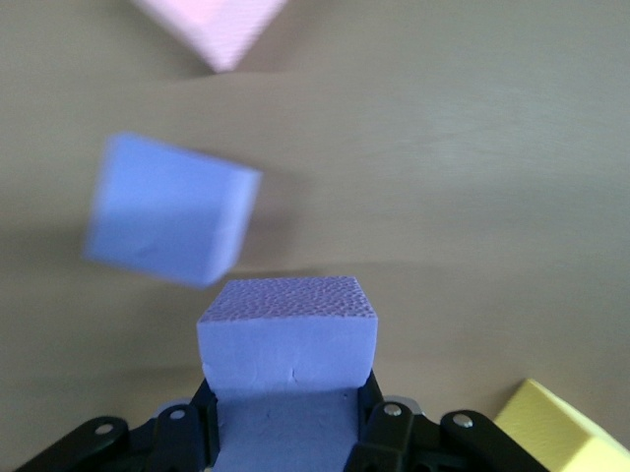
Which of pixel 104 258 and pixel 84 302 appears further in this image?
pixel 84 302

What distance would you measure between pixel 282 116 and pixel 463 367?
0.200m

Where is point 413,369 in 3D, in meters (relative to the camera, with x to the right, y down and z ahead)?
(0.064, 0.087, 0.252)

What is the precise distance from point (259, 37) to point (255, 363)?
18.4 centimetres

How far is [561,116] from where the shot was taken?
0.231 m

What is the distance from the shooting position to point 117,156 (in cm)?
17.4

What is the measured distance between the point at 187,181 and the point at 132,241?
0.039 metres

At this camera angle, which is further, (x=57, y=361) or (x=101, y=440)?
(x=57, y=361)

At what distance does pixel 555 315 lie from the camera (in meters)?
0.249

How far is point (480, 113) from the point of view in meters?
0.230

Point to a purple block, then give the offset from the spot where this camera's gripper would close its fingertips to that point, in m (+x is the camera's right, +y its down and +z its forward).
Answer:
(287,344), offset (0.001, -0.023, -0.033)

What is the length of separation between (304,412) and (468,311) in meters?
0.153

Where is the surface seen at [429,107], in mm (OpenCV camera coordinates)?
(68, -79, 229)

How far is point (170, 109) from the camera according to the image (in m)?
0.225

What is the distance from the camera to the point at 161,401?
9.67 inches

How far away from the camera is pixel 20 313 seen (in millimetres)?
235

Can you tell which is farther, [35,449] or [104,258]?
[35,449]

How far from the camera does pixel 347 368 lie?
133 millimetres
